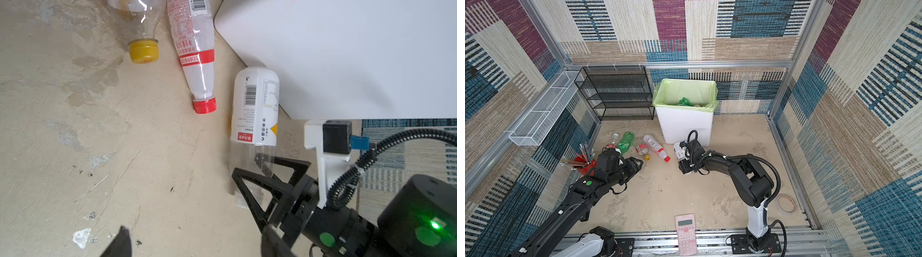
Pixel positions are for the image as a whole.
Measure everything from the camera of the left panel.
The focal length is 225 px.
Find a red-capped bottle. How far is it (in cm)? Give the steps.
Position in the image: (190, 18)
Edge pixels: (169, 23), (211, 16)
Size in the image = √((211 − 169)² + (23 − 16)²) = 43 px
True size ≈ 5.1 cm
Distance = focal length × true size ÷ size in the image = 225 × 5.1 ÷ 43 = 26.7 cm
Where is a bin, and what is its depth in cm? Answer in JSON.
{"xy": [374, 18], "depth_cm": 23.0}
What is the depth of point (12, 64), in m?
0.196
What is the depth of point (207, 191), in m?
0.317
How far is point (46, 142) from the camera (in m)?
0.207
